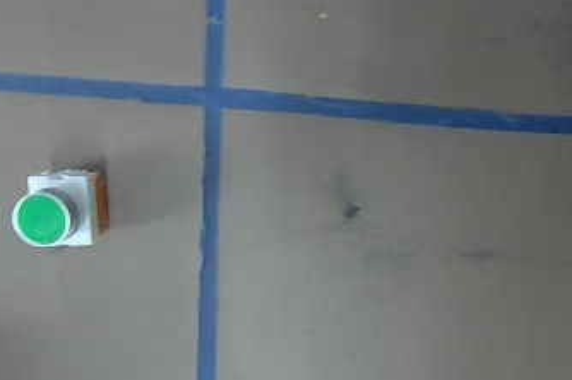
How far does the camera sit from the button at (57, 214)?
That's 15.2 in.
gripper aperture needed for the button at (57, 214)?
Roughly 1.1 in.
